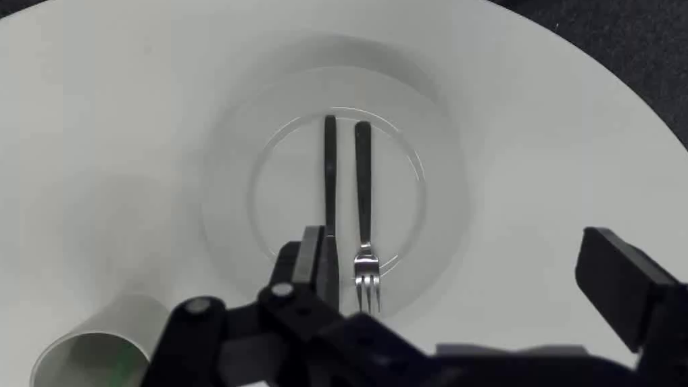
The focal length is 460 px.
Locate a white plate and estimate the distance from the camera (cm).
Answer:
(447, 215), 47.3 cm

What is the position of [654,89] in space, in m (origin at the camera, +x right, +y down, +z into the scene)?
(0.884, -0.296, 1.284)

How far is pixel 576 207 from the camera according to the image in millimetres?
494

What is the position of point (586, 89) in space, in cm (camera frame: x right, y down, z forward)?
(25.4, -10.9, 47.4)

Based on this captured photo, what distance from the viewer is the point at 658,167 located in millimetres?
498

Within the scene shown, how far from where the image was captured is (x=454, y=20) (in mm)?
447

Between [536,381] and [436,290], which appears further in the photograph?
[436,290]

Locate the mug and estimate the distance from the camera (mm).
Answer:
(136, 320), 381 mm

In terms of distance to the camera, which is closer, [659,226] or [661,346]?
[661,346]

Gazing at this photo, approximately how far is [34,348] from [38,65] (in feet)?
0.854

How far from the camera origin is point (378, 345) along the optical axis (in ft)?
0.294

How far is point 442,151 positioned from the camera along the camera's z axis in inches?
18.20

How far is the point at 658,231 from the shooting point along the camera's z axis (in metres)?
0.510

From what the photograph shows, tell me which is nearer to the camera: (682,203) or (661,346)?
(661,346)

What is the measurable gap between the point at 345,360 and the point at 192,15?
406 millimetres

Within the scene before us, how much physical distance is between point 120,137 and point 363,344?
40.3 centimetres

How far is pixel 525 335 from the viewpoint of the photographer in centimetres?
51.1

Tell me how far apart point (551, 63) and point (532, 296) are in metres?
0.250

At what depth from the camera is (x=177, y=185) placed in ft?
1.444
